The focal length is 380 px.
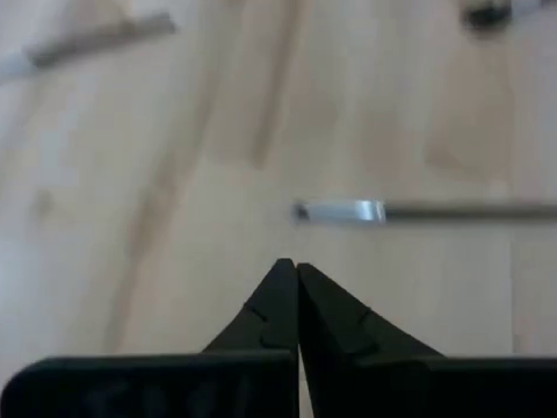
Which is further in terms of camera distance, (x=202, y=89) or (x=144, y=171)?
(x=202, y=89)

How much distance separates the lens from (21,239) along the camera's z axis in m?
0.21

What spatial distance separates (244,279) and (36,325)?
0.376 feet

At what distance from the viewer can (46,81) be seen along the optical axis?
26.4cm

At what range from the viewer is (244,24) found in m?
0.27

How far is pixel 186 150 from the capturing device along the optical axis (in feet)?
0.76

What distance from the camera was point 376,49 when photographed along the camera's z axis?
0.25m

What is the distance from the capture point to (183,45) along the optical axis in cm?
26.6

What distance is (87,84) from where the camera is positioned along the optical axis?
0.851 feet

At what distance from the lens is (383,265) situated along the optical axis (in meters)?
0.19

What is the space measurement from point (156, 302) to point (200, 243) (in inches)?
1.52

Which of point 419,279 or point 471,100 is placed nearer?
point 419,279

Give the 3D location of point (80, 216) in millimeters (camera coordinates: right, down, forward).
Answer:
(-118, 5, 218)

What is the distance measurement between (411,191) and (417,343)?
156mm

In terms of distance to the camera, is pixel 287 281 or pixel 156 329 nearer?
pixel 287 281

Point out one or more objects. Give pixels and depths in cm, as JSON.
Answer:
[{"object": "brush", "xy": [448, 211], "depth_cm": 20.2}]

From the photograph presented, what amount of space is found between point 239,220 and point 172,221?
1.54 inches

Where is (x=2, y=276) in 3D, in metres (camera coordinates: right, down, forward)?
(-0.158, 0.039, 0.207)
